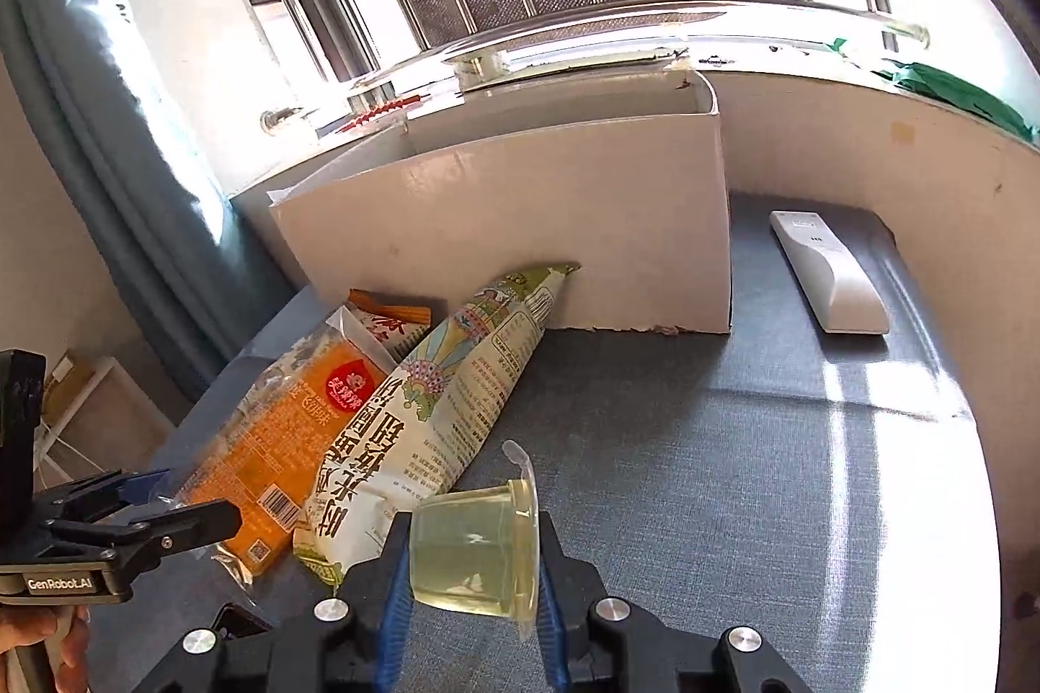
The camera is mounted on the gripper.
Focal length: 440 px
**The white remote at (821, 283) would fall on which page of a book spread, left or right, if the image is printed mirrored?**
left

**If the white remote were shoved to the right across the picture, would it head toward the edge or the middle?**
the edge

